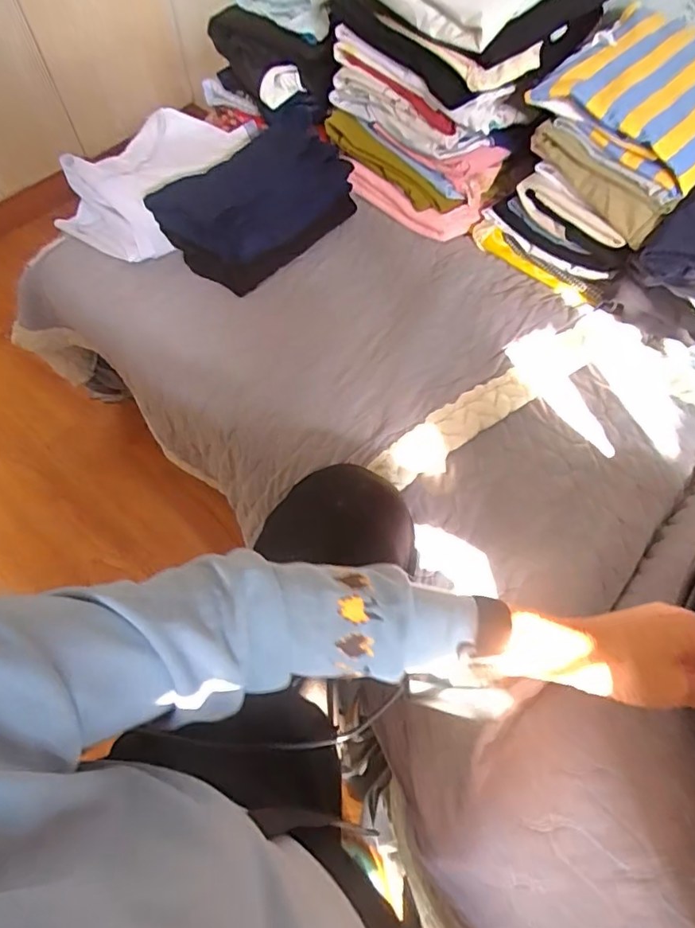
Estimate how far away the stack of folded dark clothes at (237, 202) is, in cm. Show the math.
Endpoints: (183, 261), (336, 148)
True size ≈ 25.2 cm
Size in pixels = sqrt((336 - 183)^2 + (261 - 148)^2) = 190 px
Focal length ≈ 530 px
Depth = focal length * true size / size in pixels = 530 * 25.2 / 190 = 70.3 cm
